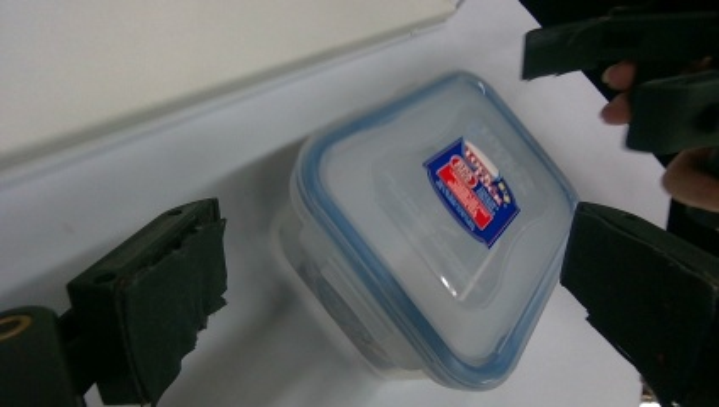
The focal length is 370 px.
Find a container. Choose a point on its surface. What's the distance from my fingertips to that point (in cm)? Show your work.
Where the fingertips would meet: pixel (392, 224), depth ≈ 11.2 cm
Container: pixel (433, 195), depth ≈ 12.2 cm
Forward = object depth − fingertip depth = 12.2 − 11.2 = 1.0 cm
Right of the fingertips ≈ 1.4 cm
Down from the fingertips ≈ -0.9 cm
Total distance = √(forward² + right² + down²) = √(1.0² + 1.4² + (-0.9)²) = 1.9 cm
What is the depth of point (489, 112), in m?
0.164
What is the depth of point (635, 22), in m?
0.176
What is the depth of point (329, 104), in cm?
19.1
